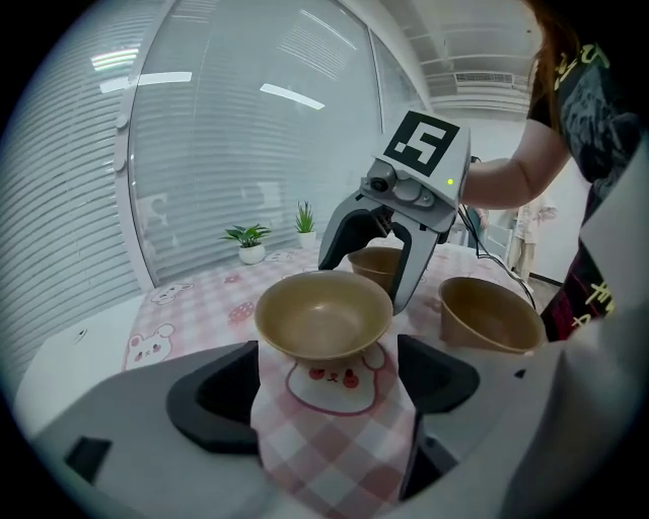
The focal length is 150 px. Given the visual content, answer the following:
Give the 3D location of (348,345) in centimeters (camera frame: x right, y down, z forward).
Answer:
(1.7, 6.9, 11.4)

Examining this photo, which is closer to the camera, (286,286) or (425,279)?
(286,286)

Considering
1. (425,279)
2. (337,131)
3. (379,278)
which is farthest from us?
(337,131)

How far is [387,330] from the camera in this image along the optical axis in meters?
0.15

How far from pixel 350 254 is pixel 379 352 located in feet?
0.48

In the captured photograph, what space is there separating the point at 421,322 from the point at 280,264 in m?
0.30

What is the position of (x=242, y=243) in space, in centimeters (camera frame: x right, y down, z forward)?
(-20.2, -3.8, 33.4)

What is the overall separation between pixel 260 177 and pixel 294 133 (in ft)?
0.67

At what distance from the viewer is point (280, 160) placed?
41.5 cm

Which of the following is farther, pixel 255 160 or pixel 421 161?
pixel 255 160

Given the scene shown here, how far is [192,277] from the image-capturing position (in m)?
0.29

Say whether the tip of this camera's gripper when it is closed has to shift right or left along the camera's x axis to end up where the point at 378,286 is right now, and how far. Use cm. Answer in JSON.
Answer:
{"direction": "right", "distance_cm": 3.3}

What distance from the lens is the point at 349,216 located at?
17.2cm

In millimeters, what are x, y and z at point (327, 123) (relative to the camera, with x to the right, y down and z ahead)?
(-3, -545, 487)

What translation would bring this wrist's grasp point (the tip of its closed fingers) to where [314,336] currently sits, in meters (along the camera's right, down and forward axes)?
(-0.019, 0.010, 0.010)

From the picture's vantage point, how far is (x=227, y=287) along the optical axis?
0.26 meters

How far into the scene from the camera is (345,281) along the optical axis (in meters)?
0.13

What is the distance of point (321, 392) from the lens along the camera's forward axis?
9.8 centimetres

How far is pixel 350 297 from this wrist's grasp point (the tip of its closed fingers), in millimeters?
32

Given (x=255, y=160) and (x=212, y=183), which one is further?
(x=255, y=160)

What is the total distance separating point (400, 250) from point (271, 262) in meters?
0.29

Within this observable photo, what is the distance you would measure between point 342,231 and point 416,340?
13.5cm

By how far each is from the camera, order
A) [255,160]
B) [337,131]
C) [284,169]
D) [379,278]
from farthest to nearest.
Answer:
[337,131] → [284,169] → [255,160] → [379,278]

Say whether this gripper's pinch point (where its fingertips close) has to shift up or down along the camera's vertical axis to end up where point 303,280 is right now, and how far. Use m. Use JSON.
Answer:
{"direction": "up", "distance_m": 0.035}

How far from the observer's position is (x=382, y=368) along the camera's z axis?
11.5 cm

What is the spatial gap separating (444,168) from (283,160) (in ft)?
1.54

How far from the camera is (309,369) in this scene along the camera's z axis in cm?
11.8
